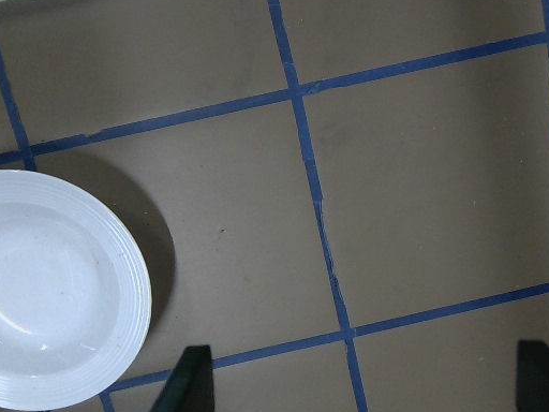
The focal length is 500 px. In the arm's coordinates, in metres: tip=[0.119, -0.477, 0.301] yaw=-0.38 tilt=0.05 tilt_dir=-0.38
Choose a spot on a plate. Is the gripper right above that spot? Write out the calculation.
Plate: at (65, 297)
Going straight down, the gripper lands at: (321, 199)
Offset right in the image ≈ -0.239 m
Offset up in the image ≈ -0.085 m
Image right, in the arm's axes = (cos(yaw), sin(yaw)) = (cos(-0.38), sin(-0.38)) = (0.929, -0.371)
Image up, in the arm's axes = (-sin(yaw), cos(yaw)) = (0.371, 0.929)
Move = offset right × image right + offset up × image up = -0.239 × (0.929, -0.371) + (-0.085) × (0.371, 0.929) = (-0.254, 0.010) m
Goal = tip + move = (0.119, -0.477) + (-0.254, 0.010) = (-0.135, -0.467) m
Distance to move = √((-0.254)² + 0.010²) = 0.254 m
Lined up (within 0.02 m)? 0.254 ≥ 0.02, so no
